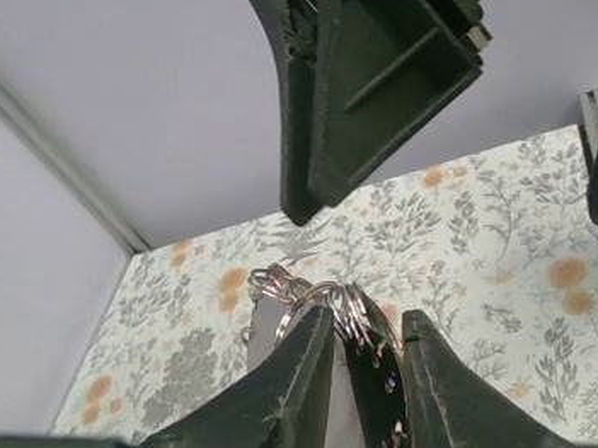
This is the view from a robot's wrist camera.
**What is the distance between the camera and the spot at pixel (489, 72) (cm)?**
~82.4 cm

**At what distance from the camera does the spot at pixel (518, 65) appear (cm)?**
~80.9 cm

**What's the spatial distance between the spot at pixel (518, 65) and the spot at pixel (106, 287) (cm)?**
~69.6 cm

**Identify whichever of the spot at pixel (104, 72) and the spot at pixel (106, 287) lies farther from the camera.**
the spot at pixel (106, 287)

